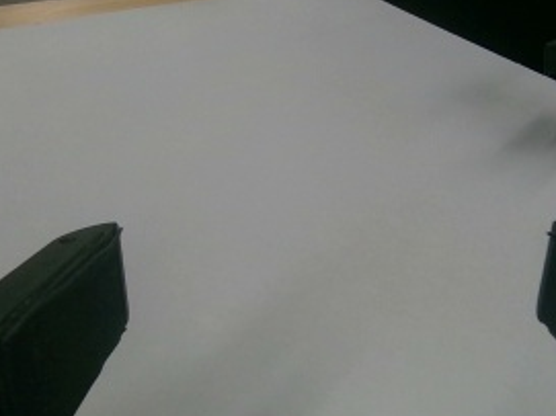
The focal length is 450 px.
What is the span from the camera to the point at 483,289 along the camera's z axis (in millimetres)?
236

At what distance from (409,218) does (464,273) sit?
47 mm

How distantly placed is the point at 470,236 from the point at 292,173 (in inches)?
4.56

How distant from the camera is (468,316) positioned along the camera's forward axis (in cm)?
22.2

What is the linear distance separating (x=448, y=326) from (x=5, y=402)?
201 mm

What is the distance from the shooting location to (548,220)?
0.293 meters

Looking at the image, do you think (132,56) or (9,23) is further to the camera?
(9,23)

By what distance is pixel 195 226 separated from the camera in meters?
0.238

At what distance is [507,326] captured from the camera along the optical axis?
22.1cm

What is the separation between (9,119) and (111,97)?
6.6 cm

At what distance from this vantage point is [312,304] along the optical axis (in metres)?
0.213

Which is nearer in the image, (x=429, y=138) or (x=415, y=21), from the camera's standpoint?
(x=429, y=138)

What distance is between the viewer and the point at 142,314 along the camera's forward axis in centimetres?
19.5

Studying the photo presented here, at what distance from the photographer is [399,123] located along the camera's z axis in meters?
0.353

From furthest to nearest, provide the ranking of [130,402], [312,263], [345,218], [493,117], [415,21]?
1. [415,21]
2. [493,117]
3. [345,218]
4. [312,263]
5. [130,402]

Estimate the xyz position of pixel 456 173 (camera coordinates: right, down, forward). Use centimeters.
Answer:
(12.7, -2.5, 31.5)

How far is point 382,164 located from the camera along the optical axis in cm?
30.7

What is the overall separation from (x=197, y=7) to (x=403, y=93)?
22.9cm

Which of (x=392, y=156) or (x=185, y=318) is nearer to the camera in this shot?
(x=185, y=318)

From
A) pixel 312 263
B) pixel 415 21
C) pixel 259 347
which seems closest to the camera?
pixel 259 347

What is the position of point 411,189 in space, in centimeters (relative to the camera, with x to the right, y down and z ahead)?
(8.8, -1.2, 29.3)

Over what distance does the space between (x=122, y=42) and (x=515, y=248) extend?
1.115ft

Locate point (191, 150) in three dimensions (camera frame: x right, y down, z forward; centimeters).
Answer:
(-5.5, -3.7, 28.5)
